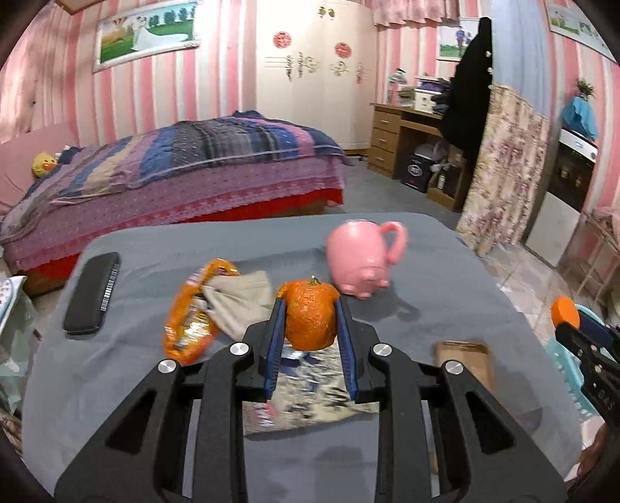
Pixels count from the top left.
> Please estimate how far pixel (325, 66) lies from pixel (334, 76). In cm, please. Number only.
16.3
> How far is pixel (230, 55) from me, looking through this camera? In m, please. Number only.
2.046
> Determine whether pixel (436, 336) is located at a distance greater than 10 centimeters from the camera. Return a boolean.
True
